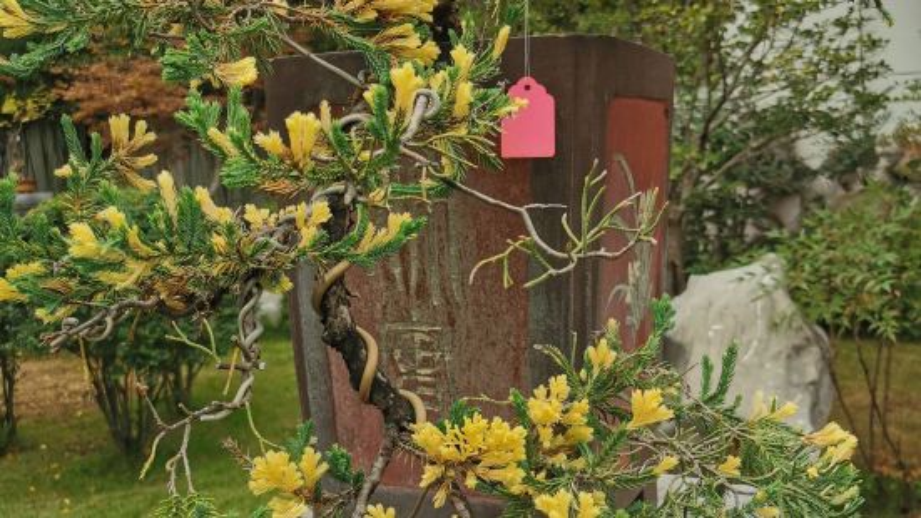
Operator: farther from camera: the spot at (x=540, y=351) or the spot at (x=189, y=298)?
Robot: The spot at (x=540, y=351).
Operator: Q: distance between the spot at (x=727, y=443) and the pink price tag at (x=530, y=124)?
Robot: 0.251 metres.
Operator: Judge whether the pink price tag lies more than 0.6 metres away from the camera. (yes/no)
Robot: Yes.
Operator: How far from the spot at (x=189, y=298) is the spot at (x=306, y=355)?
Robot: 0.349 metres.
